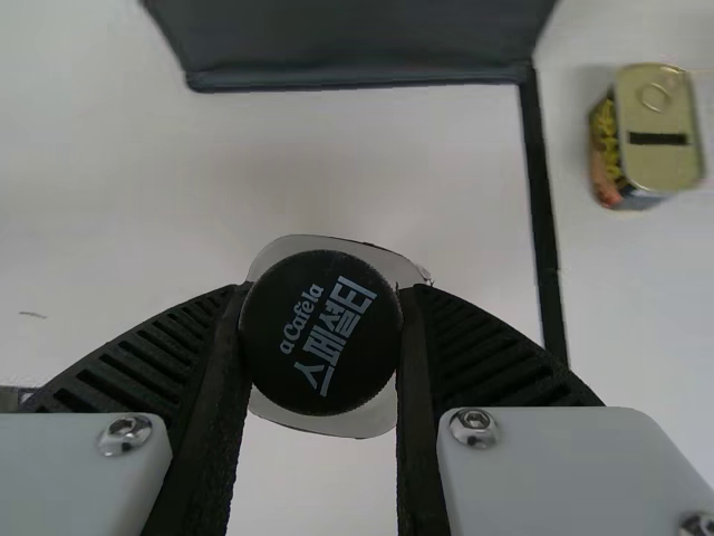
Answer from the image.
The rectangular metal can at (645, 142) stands 4.8 cm high.
